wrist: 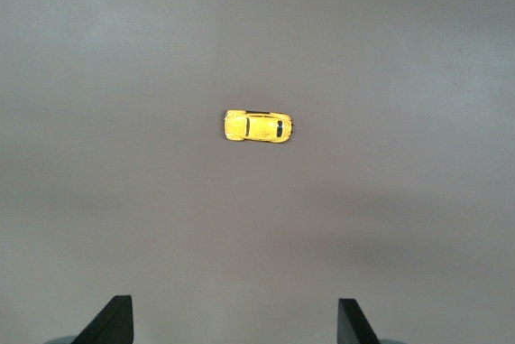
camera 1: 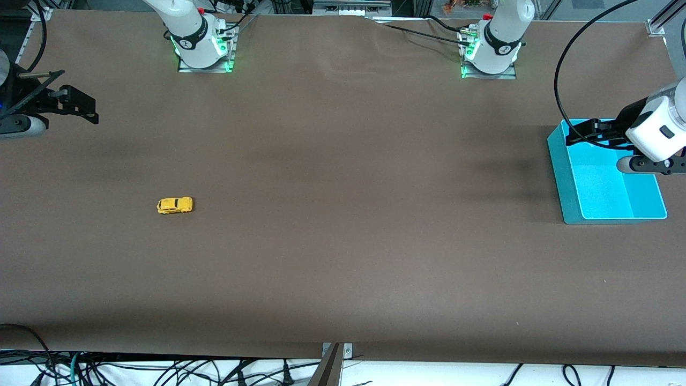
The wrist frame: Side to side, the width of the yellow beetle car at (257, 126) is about 0.045 metres.
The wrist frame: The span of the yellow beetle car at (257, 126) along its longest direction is 0.109 metres.
